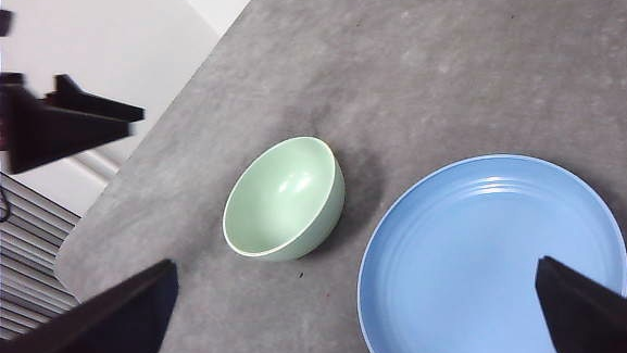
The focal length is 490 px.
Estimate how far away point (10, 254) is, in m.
1.286
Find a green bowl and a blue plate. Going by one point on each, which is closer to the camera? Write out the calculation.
Green bowl: at (284, 206), depth ≈ 53.7 cm
Blue plate: at (452, 323), depth ≈ 36.6 cm
Depths: 36.6 < 53.7
Closer to the camera: blue plate
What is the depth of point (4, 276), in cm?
128.4
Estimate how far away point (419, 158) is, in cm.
48.4
